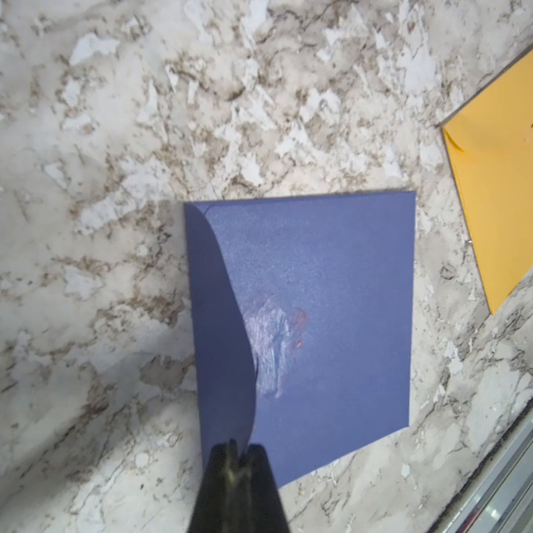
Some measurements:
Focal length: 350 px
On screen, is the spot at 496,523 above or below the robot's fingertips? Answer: below
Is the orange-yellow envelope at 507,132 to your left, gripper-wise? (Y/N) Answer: N
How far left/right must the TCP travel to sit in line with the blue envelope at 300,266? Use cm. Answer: right: 2.7
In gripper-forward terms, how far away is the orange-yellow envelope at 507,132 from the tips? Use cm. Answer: 13.8
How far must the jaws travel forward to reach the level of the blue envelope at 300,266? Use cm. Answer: 5.8
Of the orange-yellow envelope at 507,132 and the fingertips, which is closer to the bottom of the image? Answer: the fingertips
